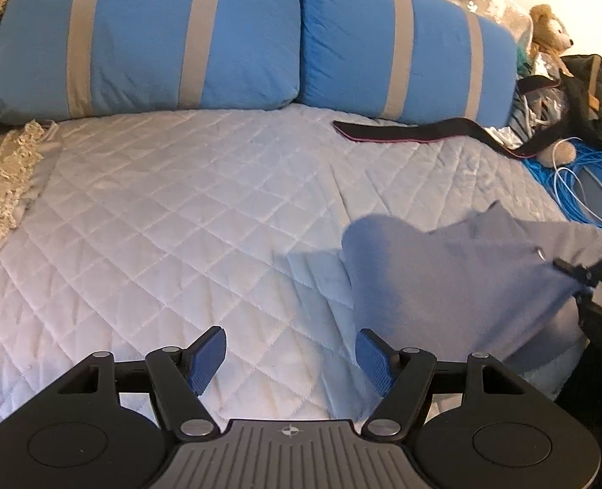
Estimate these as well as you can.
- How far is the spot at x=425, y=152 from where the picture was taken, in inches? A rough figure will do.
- About 22 in from the camera.
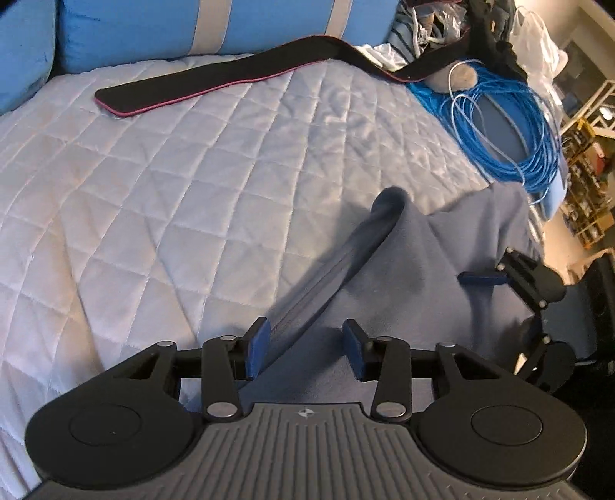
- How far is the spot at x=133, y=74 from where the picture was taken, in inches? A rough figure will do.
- About 9 in from the camera.
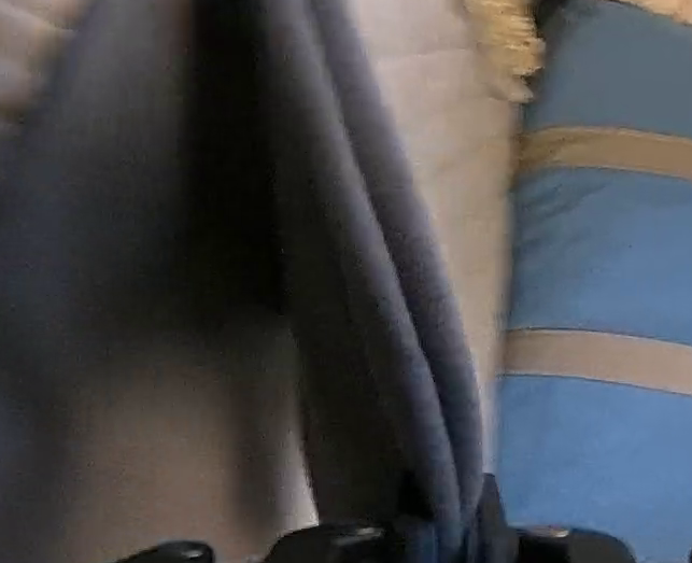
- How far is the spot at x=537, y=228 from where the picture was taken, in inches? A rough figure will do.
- About 28 in from the camera.
